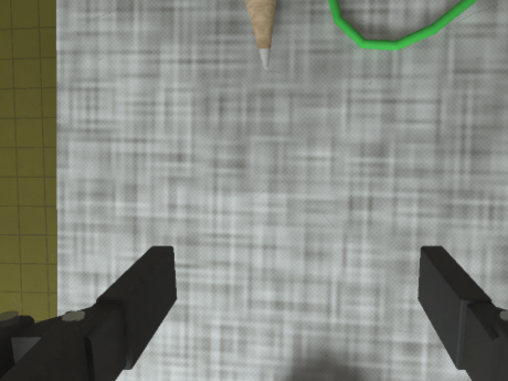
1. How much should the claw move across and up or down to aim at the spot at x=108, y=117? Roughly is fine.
9 cm left / 5 cm up
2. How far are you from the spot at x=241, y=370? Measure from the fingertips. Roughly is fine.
8 cm
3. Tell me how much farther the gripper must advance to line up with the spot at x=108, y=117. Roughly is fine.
6 cm
